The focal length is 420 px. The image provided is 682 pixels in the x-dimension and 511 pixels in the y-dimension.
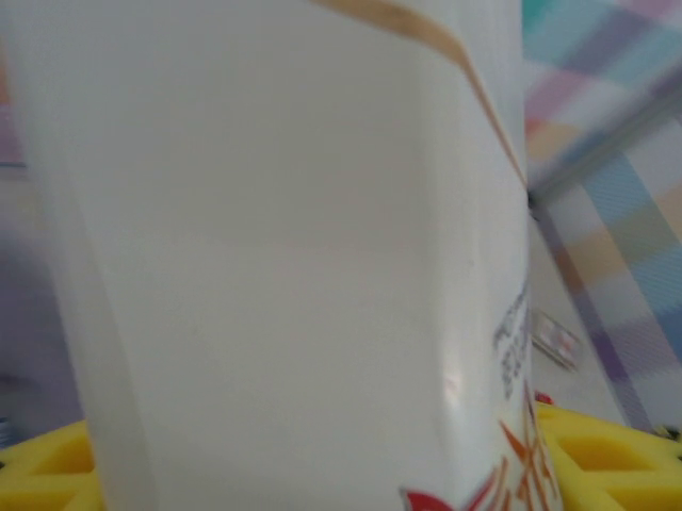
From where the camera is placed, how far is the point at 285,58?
54mm

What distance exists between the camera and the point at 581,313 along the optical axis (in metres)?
0.81

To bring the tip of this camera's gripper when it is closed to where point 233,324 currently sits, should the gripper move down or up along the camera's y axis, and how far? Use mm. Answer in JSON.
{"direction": "up", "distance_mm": 26}

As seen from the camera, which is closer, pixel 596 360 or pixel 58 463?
pixel 58 463

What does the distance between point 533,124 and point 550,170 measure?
0.20 meters

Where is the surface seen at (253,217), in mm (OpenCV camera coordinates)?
(-10, -5, 54)

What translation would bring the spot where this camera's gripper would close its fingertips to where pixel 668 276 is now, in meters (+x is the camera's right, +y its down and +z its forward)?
(0.547, -0.003, 0.586)

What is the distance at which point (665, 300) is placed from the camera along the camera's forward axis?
683 millimetres

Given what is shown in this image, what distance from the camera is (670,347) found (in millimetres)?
678

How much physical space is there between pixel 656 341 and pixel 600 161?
12.78 inches

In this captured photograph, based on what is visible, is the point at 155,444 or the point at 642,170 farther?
the point at 642,170

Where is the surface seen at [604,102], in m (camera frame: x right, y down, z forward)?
(0.423, -0.242, 0.649)

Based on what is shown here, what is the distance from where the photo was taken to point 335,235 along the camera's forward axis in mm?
54

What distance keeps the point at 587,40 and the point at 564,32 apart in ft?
0.16

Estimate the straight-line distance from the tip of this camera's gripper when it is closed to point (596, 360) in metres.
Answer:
0.76

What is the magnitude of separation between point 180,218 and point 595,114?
0.79 meters

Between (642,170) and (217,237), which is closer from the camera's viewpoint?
(217,237)

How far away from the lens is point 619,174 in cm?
74.2

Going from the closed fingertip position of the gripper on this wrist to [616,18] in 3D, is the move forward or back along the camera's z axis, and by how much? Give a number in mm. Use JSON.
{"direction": "forward", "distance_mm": 404}

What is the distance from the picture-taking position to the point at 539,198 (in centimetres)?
85.7

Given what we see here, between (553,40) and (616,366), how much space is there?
0.58m

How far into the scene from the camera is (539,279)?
0.74 metres

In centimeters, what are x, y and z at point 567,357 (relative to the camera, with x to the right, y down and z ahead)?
(36.6, 15.8, 65.3)

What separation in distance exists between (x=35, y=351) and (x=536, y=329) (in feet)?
2.14

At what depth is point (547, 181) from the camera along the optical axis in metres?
0.83
